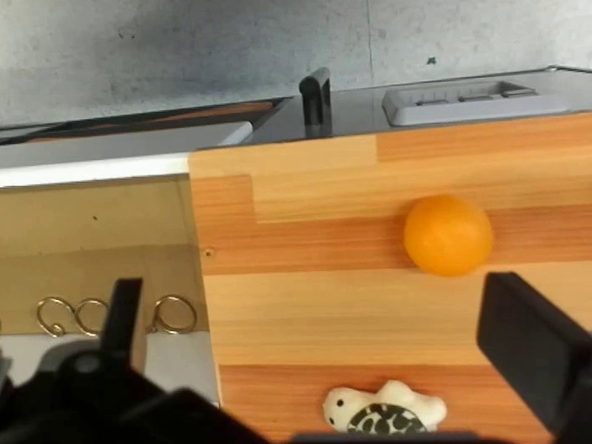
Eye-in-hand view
The orange width? No need to be exact.

4 cm.

What's the camera's distance to the orange? No need to be exact.

32 cm.

